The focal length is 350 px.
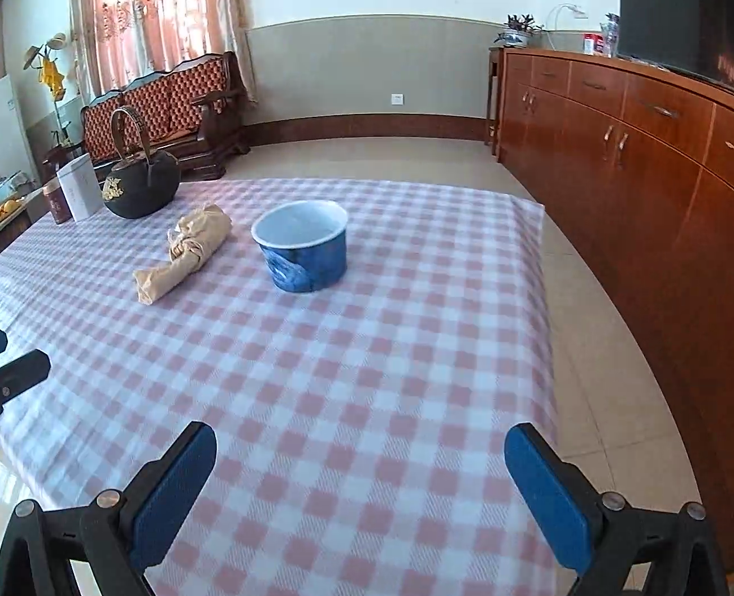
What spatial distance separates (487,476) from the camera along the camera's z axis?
6.29 inches

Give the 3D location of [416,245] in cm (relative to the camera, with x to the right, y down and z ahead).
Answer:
(4.9, -5.3, 34.0)

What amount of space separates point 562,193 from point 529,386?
1356 millimetres

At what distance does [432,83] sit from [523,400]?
2.57 meters

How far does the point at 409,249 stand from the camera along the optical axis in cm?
33.4

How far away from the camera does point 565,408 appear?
0.67 metres

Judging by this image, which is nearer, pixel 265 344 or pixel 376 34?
pixel 265 344

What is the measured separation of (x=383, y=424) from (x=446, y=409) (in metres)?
0.04

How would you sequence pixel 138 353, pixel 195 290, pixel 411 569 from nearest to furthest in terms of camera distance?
pixel 411 569 < pixel 138 353 < pixel 195 290

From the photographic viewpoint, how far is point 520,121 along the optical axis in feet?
5.14

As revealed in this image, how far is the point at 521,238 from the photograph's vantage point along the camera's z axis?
0.35 meters

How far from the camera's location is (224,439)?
7.25 inches

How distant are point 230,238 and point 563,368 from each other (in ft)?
2.62

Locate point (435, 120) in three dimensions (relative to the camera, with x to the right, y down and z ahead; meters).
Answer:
(0.512, -1.338, 2.327)

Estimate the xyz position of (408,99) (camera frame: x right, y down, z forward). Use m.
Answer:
(0.310, -1.467, 2.238)

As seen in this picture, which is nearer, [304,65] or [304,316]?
[304,316]

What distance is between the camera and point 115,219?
49.8 cm

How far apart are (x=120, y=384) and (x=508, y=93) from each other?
215.8 centimetres

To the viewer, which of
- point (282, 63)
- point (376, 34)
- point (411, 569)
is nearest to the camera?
point (411, 569)

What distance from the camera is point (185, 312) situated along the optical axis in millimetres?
280

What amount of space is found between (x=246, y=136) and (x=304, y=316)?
105.66 inches

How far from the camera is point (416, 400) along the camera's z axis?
20.2 cm
